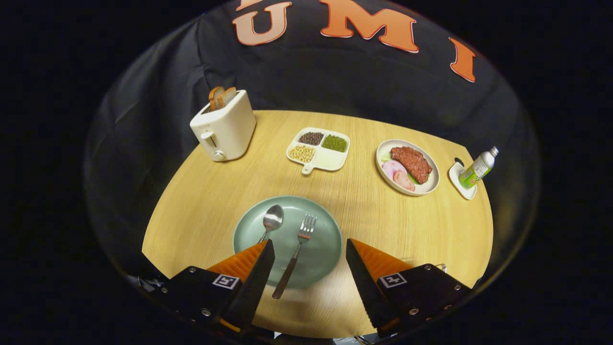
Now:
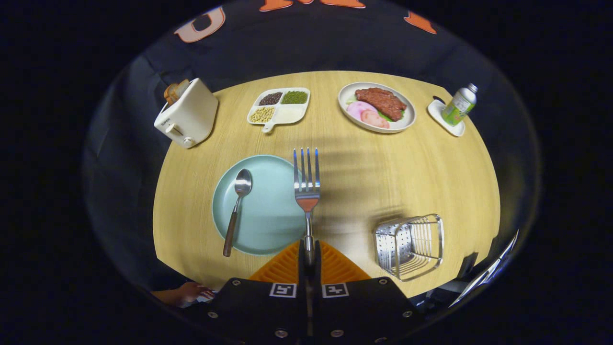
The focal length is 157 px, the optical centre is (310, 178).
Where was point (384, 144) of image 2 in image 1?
[408, 205]
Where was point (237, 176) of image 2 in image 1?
[269, 210]
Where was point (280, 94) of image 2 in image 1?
[321, 135]
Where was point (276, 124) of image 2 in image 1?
[315, 168]
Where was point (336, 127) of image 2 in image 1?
[369, 182]
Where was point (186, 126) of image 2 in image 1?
[222, 138]
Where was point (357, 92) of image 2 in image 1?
[393, 150]
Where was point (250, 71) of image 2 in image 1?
[293, 101]
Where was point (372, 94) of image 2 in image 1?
[405, 154]
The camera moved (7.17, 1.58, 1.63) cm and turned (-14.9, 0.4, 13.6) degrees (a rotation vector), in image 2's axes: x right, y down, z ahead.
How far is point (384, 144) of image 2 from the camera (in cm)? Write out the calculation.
Match in image 1: (408, 205)
Lens distortion: too large to triangulate
Depth by eye ~ 30.5 cm
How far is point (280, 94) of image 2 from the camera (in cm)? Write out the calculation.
Match in image 1: (321, 135)
Lens distortion: too large to triangulate
Depth by eye ~ 39.5 cm
